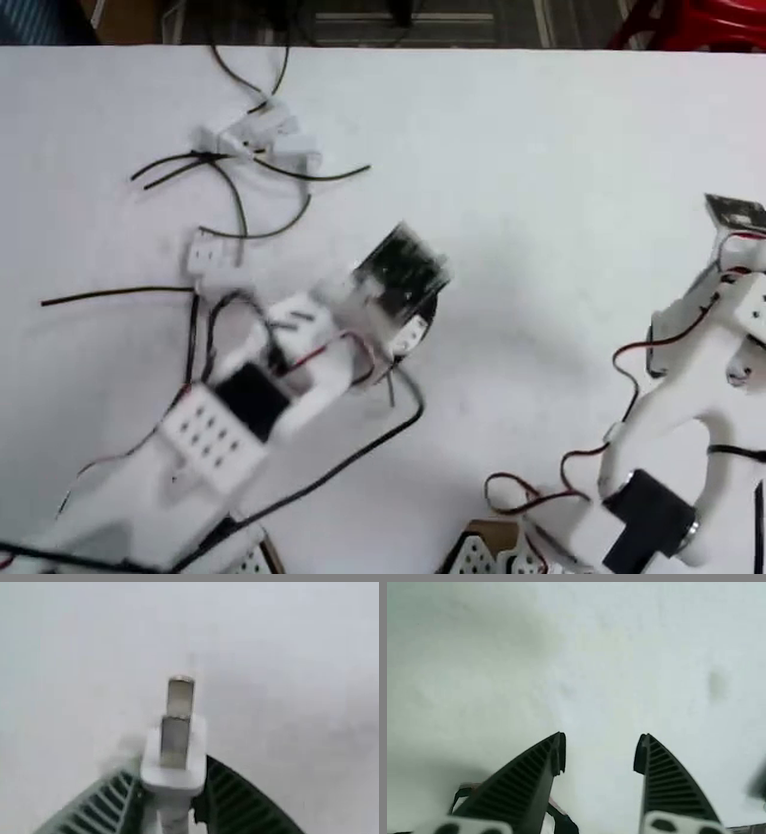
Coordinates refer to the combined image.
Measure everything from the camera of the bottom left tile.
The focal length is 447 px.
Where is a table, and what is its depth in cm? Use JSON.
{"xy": [346, 596], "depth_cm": 29.5}
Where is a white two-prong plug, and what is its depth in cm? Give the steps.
Position in the image: (173, 750)
Endpoints: (143, 762), (205, 764)
Span in pixels = sqrt((205 - 143)^2 + (764 - 762)^2) = 62 px
Actual span ≈ 1.7 cm
Distance from the camera = focal length * actual span / span in pixels = 447 * 1.7 / 62 = 12.3 cm
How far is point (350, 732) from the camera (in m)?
0.251
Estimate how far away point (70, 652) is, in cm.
30.3
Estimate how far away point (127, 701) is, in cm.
27.9
